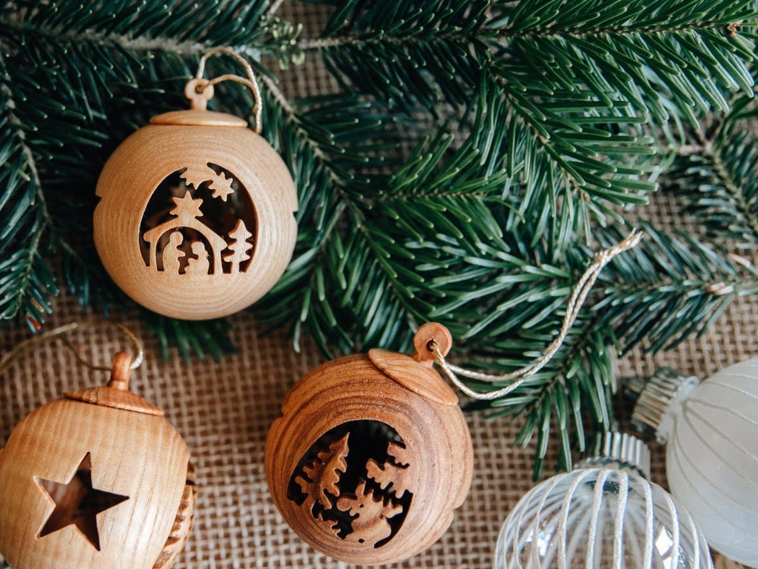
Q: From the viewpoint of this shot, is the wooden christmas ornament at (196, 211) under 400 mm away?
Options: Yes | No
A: Yes
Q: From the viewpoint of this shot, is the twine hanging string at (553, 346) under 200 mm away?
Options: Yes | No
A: No
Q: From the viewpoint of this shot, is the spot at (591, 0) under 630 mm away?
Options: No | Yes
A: Yes
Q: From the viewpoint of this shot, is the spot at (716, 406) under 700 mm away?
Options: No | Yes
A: Yes
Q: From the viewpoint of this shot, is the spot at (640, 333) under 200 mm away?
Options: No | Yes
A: No
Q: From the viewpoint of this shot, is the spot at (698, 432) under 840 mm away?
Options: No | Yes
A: Yes
